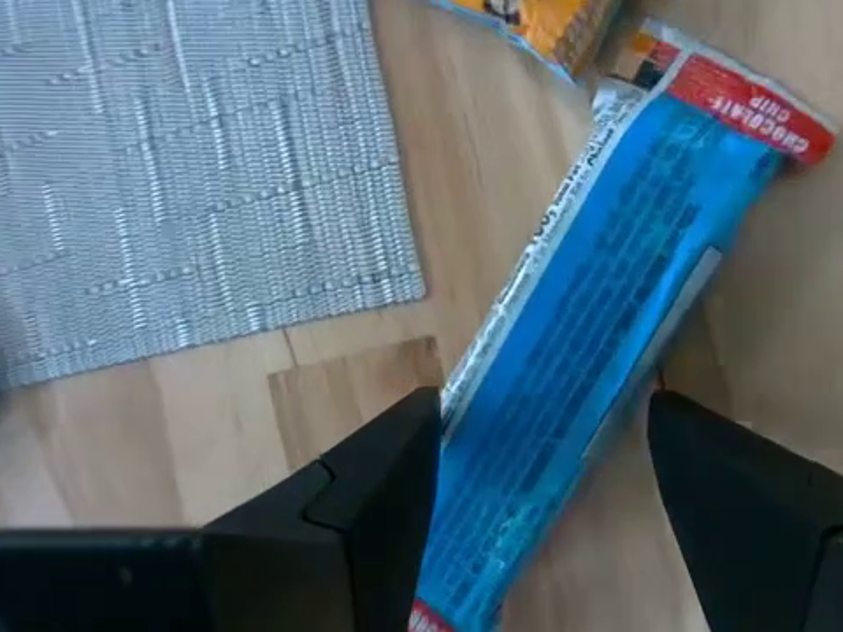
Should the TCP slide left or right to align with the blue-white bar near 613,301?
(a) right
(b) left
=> a
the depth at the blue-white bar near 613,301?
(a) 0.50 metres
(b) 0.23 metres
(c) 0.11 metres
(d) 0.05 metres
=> c
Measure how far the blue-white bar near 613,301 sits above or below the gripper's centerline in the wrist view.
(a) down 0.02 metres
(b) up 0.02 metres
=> b
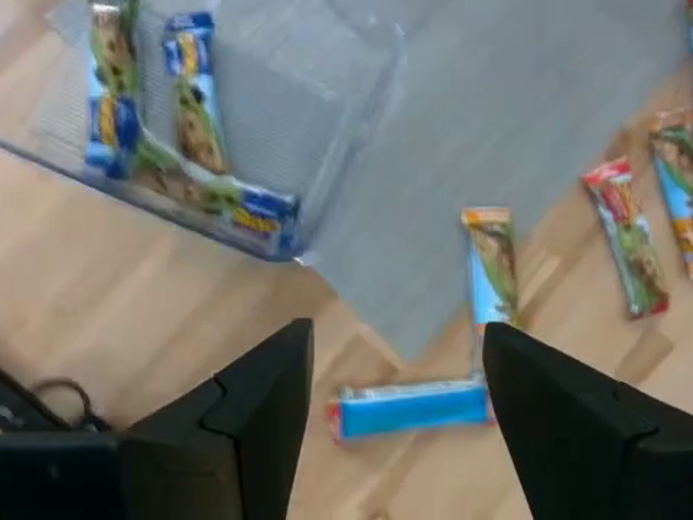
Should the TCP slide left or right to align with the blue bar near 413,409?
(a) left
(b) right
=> b
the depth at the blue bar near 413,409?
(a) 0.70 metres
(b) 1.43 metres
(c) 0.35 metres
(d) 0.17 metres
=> c
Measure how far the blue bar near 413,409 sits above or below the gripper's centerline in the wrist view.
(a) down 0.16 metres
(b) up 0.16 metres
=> a
